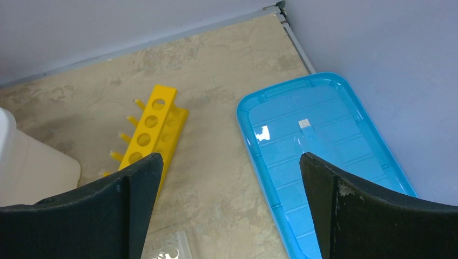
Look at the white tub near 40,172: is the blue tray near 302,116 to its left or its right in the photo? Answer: right
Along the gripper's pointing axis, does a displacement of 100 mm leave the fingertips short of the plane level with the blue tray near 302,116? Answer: Yes
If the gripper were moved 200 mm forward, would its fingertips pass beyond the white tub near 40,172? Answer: Yes
